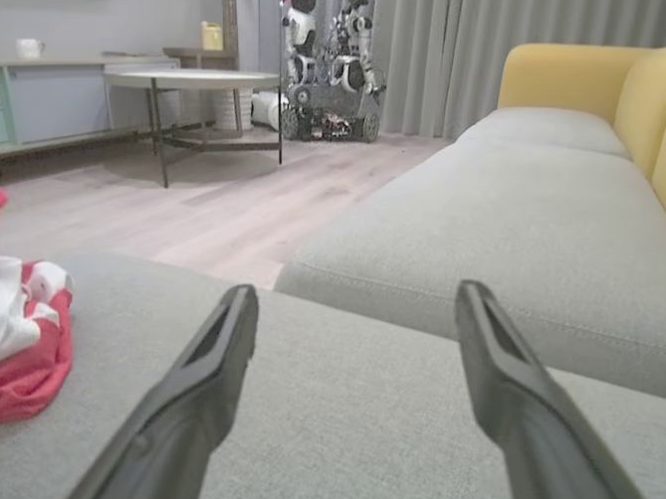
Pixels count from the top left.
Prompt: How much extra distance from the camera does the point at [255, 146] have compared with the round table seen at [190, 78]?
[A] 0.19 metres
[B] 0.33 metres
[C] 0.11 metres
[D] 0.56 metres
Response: D

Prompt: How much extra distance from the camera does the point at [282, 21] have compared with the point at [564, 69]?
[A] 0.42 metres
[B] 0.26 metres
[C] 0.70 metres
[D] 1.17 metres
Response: D

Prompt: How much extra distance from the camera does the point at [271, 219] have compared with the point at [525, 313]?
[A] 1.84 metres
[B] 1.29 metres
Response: B

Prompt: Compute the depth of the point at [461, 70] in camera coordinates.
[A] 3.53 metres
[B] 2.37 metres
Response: A

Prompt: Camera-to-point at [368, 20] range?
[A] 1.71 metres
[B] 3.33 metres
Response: B

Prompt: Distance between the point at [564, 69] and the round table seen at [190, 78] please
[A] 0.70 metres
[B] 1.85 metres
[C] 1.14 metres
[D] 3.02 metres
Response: B

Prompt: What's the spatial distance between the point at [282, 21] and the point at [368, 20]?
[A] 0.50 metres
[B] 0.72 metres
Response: B

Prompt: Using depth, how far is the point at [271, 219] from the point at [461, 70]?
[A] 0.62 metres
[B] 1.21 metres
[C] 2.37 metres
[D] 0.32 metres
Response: C

